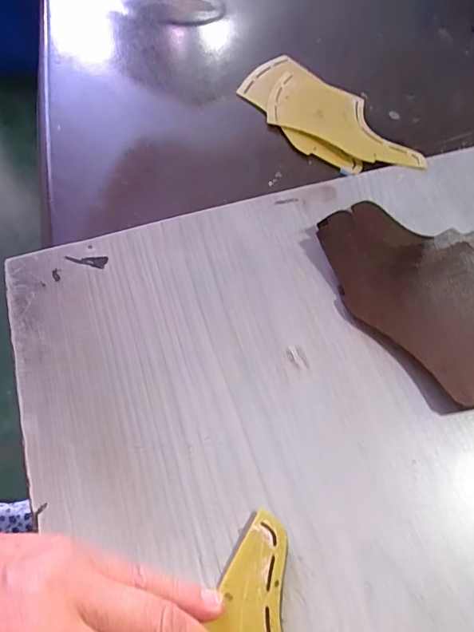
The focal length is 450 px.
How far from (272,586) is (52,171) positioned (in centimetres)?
32.3

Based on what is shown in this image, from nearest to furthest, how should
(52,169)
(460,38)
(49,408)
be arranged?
(49,408), (52,169), (460,38)

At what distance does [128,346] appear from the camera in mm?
261

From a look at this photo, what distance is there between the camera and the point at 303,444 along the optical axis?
0.24 m

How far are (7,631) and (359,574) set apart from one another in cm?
14.7

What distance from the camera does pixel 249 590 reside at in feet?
0.66

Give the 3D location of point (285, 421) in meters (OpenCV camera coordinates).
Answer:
(0.026, 0.057, 0.241)

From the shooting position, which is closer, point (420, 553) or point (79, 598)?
point (79, 598)

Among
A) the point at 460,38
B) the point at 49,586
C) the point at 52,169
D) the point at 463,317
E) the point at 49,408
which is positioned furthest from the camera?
the point at 460,38

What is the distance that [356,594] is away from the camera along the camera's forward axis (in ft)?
0.68

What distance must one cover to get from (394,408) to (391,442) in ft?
0.06

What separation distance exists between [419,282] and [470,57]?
0.984ft

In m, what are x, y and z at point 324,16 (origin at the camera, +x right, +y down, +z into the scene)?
(0.125, -0.429, 0.645)

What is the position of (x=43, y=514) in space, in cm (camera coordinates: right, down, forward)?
(-9.1, 9.3, 21.2)

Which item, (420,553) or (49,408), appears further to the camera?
(49,408)

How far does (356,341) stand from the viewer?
0.27 m

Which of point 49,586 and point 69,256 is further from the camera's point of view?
point 69,256

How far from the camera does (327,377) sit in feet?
0.83

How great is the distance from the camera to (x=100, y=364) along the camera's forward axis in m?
0.25

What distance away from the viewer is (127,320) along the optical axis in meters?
0.27

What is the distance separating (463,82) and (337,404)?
34.6cm

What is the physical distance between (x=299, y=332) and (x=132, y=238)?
0.413 feet

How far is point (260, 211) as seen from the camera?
0.31 m
